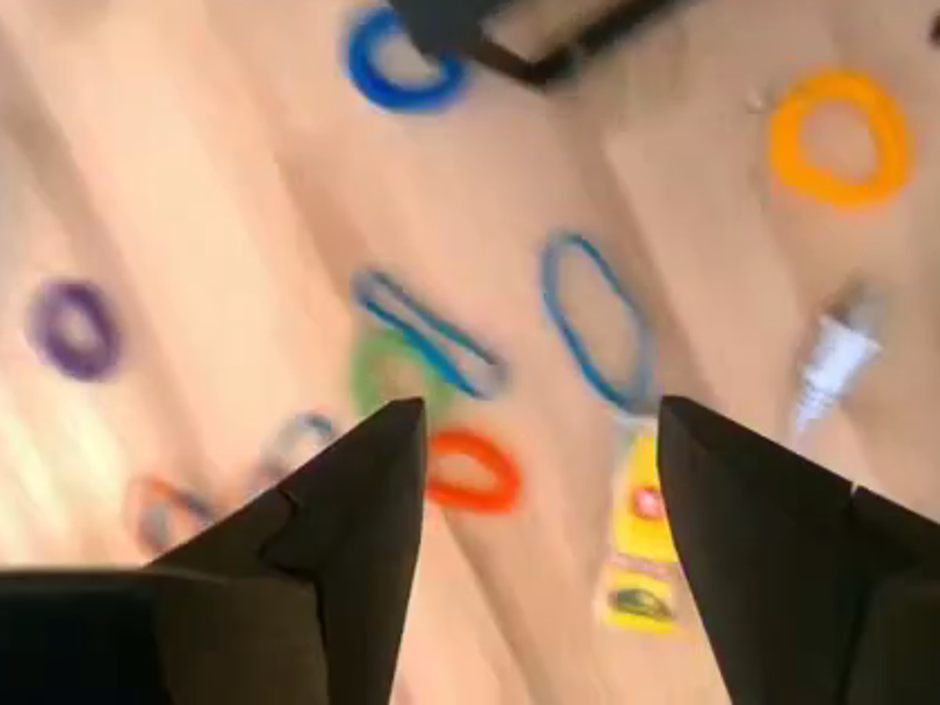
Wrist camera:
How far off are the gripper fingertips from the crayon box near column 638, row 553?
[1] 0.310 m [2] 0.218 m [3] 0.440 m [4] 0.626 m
[2] 0.218 m
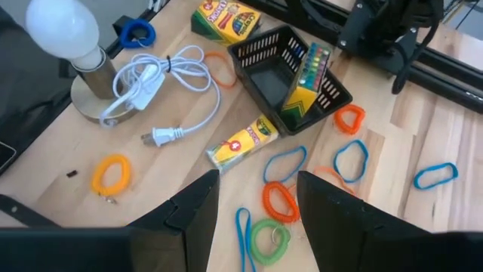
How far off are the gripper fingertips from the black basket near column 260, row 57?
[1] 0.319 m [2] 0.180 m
[1] 0.319 m
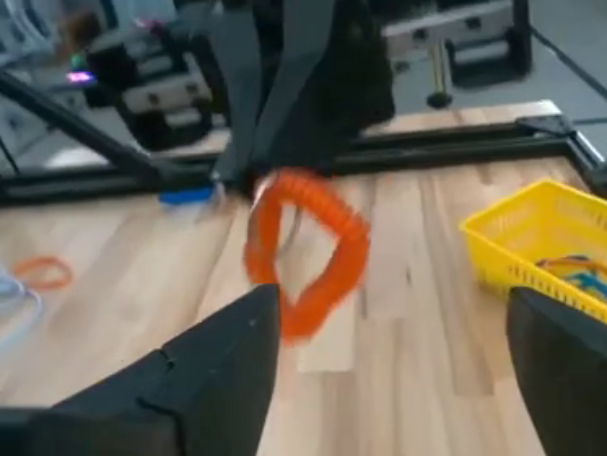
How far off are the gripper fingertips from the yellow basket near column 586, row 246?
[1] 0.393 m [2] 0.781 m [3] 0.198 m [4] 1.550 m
[1] 0.393 m
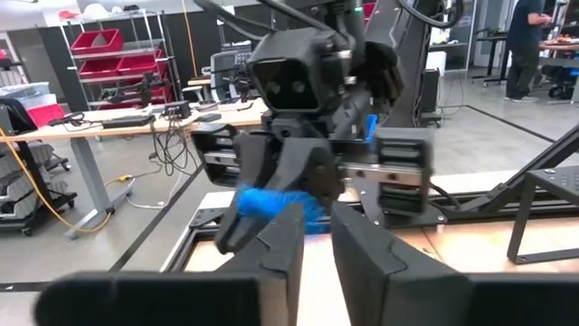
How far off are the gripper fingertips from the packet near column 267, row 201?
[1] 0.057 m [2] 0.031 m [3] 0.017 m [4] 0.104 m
[1] 0.057 m
